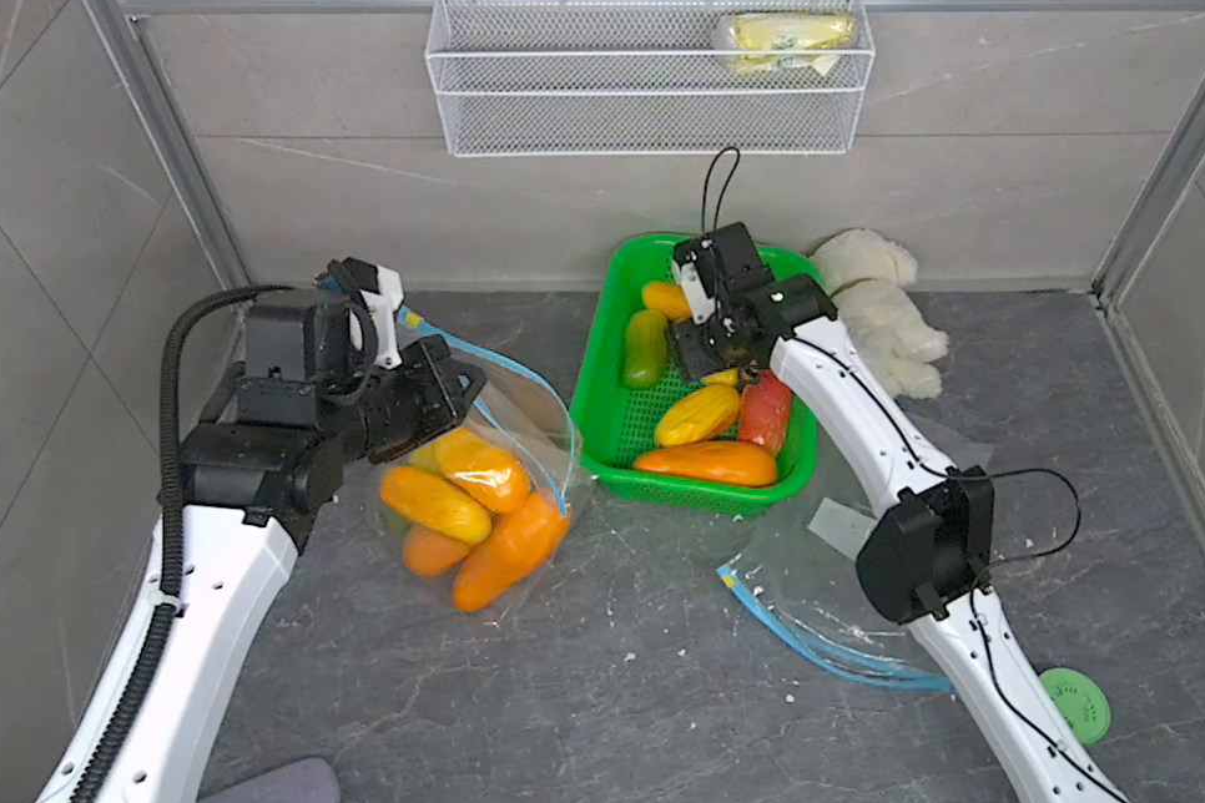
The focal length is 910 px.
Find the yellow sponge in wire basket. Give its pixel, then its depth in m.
(757, 40), 0.869 m
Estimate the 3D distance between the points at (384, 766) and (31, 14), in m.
0.772
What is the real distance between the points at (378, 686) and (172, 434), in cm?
46.9
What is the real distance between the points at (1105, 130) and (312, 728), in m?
1.097
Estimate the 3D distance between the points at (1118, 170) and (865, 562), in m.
0.679
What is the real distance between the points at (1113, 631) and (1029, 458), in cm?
21.6
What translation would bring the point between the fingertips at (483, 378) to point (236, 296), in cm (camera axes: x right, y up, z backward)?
-13.7, 5.6, 15.7
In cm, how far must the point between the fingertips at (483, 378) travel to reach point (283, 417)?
21.9
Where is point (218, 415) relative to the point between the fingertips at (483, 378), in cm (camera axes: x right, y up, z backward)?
-13.3, -2.1, 19.1
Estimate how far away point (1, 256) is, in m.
0.812
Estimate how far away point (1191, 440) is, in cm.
112.6
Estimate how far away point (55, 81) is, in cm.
88.4
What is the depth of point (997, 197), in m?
1.161
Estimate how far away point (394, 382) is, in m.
0.650
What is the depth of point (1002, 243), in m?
1.202
